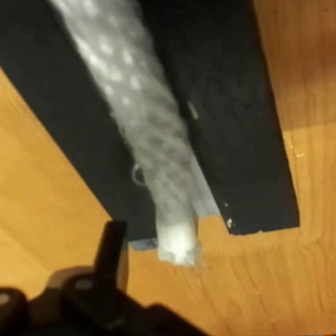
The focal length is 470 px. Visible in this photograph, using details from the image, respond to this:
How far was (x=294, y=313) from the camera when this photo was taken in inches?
14.51

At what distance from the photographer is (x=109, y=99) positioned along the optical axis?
127mm

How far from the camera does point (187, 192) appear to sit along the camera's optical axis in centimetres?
14.3

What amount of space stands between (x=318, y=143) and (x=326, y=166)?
0.017 metres

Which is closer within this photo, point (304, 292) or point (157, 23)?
point (157, 23)

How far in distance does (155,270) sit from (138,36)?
23.8 centimetres

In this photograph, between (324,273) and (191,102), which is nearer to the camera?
(191,102)

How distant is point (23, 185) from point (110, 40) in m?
0.171

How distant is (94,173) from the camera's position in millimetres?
157

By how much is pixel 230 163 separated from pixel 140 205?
3.8cm

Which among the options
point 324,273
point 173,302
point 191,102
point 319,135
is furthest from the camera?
point 173,302

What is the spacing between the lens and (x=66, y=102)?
0.135 meters

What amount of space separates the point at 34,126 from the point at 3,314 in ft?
0.462

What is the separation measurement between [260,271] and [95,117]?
22.1 cm

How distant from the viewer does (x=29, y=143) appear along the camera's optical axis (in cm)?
23.8

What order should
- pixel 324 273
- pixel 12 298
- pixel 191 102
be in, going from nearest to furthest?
pixel 12 298
pixel 191 102
pixel 324 273

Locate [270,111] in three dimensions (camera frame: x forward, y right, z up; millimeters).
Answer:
(133, 29, 16)

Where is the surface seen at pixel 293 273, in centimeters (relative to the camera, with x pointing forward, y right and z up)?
(32.1, 8.7, -7.3)

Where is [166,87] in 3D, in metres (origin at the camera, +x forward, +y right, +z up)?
(0.126, 0.000, 0.021)

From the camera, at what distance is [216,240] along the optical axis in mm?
294

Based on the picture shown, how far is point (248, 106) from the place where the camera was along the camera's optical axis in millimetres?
131

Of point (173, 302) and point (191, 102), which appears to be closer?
point (191, 102)

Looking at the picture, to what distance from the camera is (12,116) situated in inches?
8.81
